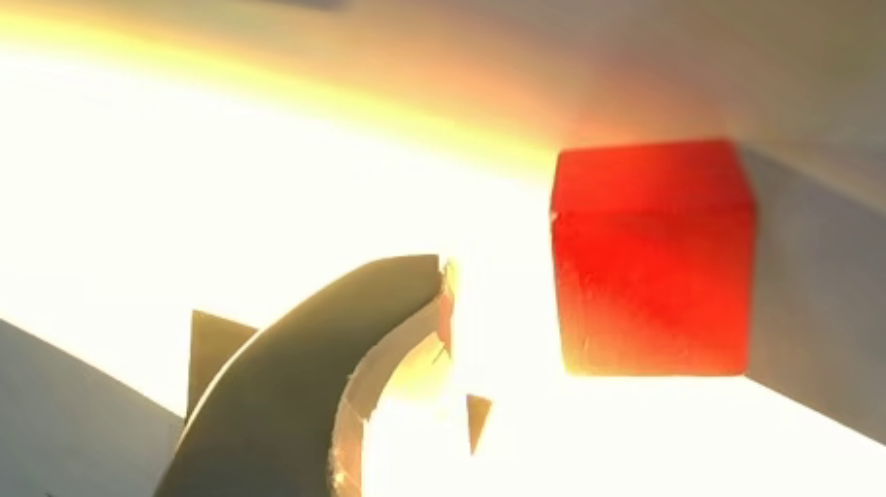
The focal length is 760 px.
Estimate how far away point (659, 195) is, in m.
0.152
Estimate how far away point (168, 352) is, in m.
0.240
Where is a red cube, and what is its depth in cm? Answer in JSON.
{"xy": [651, 222], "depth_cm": 14.7}
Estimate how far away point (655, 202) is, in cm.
14.9
